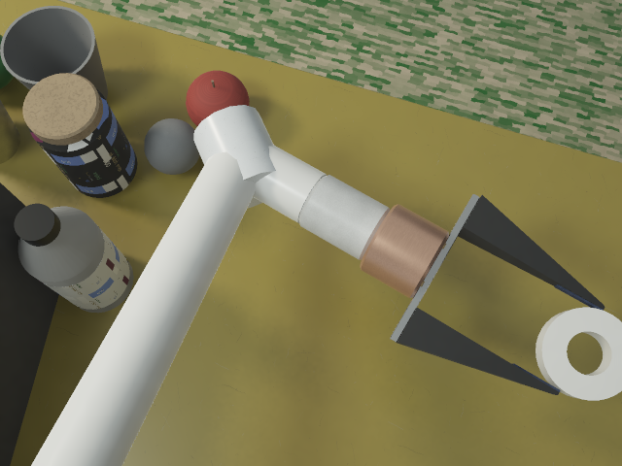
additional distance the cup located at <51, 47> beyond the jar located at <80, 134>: 126 millimetres
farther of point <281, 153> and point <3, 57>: point <3, 57>
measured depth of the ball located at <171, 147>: 624 millimetres
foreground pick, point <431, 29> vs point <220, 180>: point <220, 180>
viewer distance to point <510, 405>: 596 millimetres
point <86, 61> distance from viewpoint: 614 millimetres
